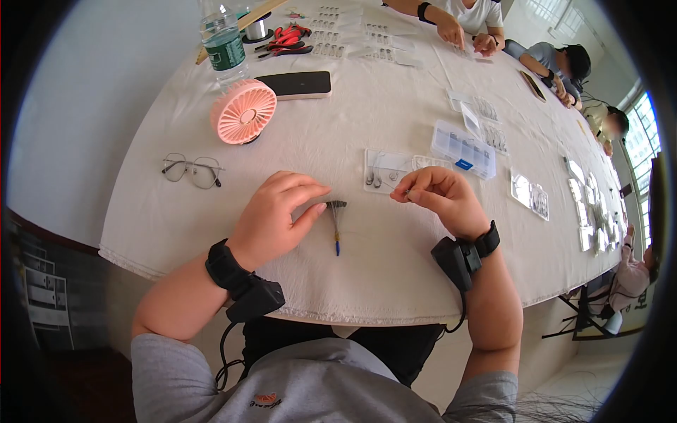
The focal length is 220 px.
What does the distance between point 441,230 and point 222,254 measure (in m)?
0.282

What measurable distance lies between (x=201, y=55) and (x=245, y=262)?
41.1 cm

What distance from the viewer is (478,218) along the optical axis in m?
0.206

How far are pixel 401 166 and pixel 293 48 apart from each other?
346 mm

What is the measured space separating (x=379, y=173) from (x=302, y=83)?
0.215 metres

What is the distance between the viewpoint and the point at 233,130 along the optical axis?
237 millimetres

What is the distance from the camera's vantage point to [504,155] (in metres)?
0.339

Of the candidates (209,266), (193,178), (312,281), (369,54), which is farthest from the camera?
(369,54)

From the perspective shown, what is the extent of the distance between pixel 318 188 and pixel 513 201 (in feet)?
1.180

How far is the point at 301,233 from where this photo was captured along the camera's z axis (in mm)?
228

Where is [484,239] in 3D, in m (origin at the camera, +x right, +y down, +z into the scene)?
(0.174, 0.038, 0.209)

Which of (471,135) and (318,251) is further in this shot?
(471,135)

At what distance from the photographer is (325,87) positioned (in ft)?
1.092

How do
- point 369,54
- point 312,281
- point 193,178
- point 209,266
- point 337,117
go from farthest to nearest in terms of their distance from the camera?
1. point 369,54
2. point 337,117
3. point 193,178
4. point 312,281
5. point 209,266

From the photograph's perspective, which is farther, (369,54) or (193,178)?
(369,54)

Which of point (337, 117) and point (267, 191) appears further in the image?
point (337, 117)

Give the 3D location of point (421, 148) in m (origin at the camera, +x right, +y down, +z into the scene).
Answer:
(0.136, -0.094, 0.320)

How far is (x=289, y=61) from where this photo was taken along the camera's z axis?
0.370 metres

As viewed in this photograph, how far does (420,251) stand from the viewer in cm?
27.1

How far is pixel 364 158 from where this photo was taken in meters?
0.308

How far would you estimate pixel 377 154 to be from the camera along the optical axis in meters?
0.310

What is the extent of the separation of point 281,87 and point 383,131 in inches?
7.60

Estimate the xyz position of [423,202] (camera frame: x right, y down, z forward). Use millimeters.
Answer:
(92, -5, 216)
